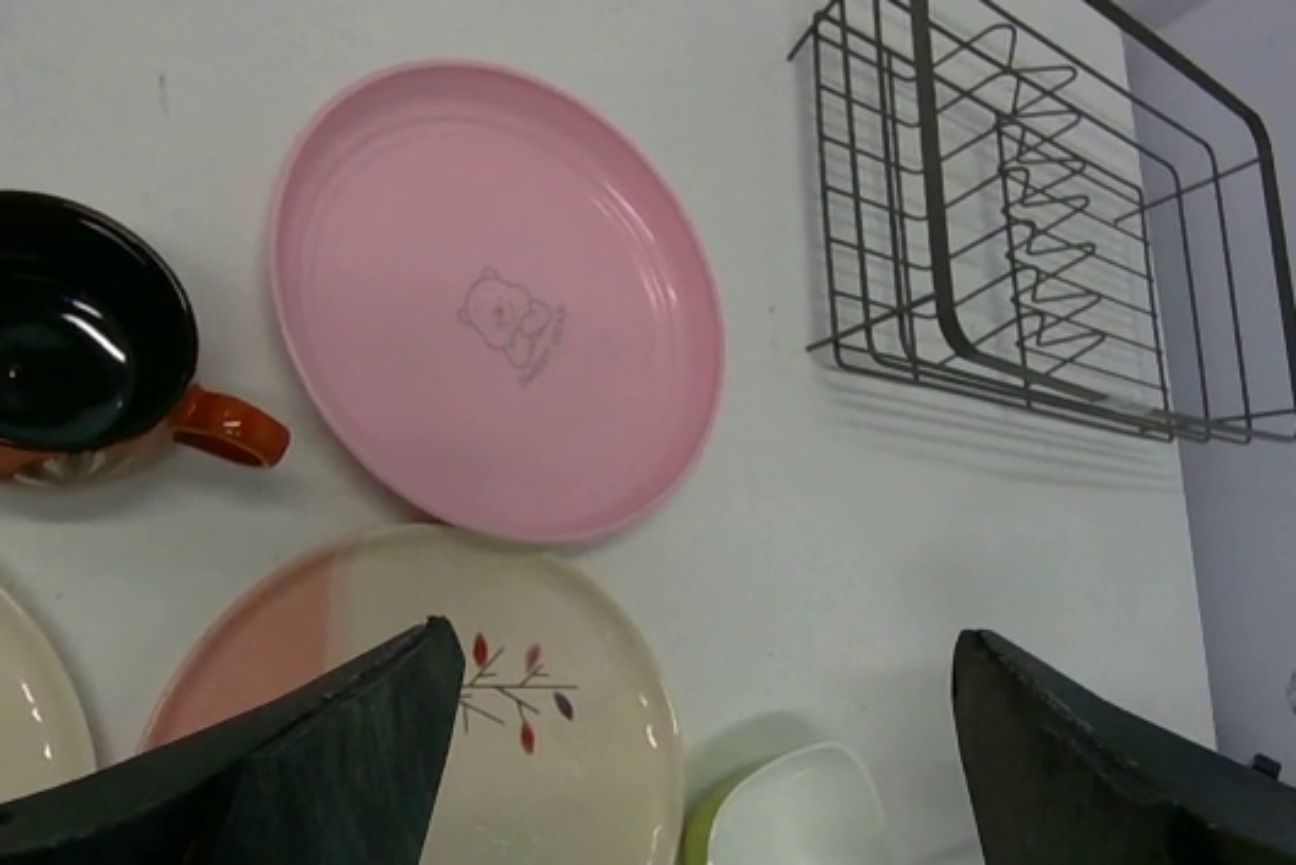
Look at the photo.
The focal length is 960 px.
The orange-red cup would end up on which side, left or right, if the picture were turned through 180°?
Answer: Right.
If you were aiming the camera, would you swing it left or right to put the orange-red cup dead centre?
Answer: Left.
